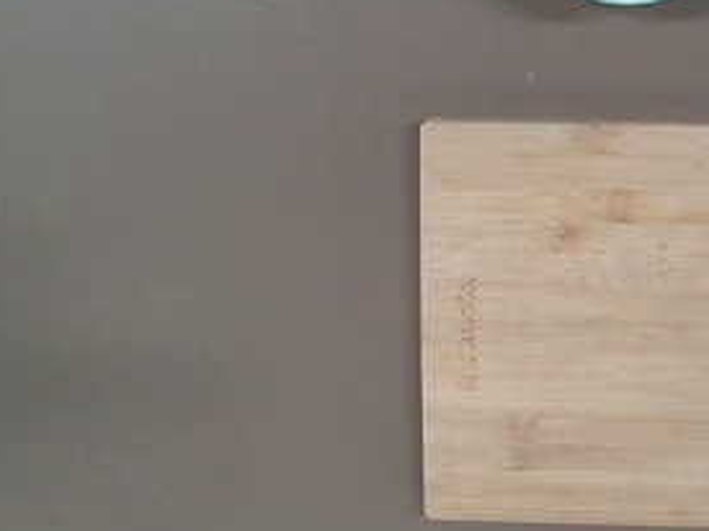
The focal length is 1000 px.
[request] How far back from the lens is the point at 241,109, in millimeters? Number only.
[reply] 571
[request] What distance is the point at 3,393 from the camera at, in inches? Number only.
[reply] 25.4
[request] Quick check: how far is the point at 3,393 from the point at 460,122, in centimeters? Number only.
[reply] 32.4
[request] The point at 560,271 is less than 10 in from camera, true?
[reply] No.
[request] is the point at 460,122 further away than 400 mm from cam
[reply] Yes.
